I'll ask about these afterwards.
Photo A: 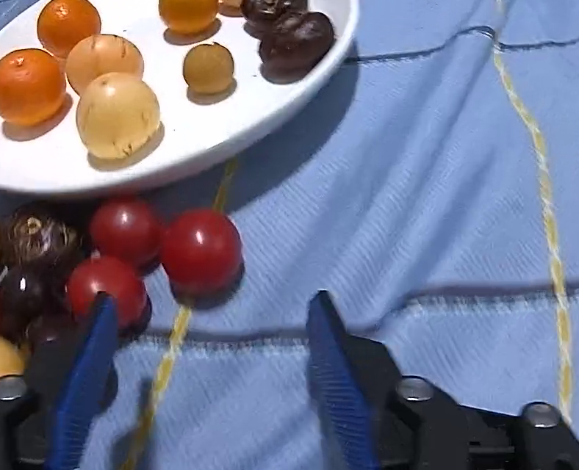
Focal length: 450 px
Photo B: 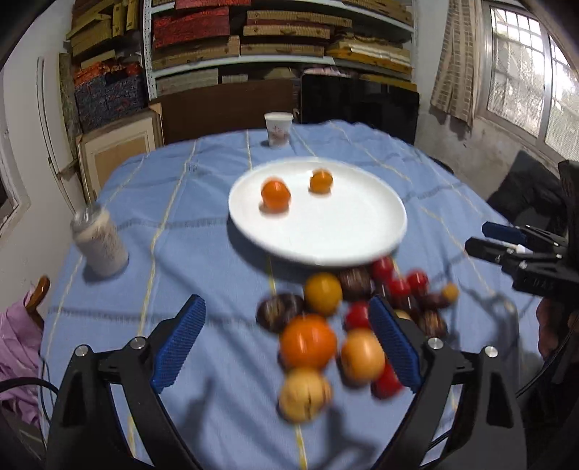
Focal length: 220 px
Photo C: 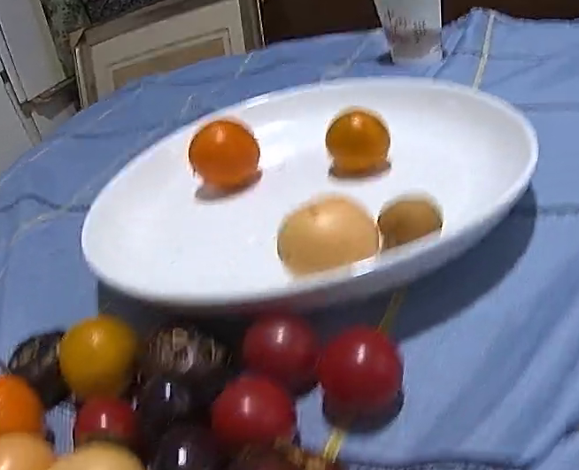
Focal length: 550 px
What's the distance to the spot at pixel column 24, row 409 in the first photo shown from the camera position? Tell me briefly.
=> About 0.068 metres.
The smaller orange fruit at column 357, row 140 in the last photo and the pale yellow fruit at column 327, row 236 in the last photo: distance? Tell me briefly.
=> 0.101 metres or so.
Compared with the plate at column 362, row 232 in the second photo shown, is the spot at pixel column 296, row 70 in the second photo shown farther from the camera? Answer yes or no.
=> yes
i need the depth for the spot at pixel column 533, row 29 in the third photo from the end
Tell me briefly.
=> Around 0.238 metres.
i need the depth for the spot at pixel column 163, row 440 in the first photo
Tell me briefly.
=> Roughly 0.138 metres.
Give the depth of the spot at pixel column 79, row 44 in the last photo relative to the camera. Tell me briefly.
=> 1.604 metres or so.
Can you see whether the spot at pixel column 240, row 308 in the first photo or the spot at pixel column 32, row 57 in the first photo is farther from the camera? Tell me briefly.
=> That would be the spot at pixel column 32, row 57 in the first photo.
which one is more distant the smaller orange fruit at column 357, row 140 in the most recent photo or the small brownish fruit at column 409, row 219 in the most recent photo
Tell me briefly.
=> I'd go with the smaller orange fruit.
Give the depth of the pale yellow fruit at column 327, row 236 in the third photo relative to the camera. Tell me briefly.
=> 0.229 metres.
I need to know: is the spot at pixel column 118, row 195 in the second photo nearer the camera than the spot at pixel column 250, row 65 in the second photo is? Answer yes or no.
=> yes
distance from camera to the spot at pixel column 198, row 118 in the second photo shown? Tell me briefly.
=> Around 1.118 metres.
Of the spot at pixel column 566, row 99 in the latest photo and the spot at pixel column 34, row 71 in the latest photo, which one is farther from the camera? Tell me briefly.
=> It would be the spot at pixel column 34, row 71 in the latest photo.
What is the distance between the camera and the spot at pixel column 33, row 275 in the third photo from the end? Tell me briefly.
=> It's about 0.148 metres away.
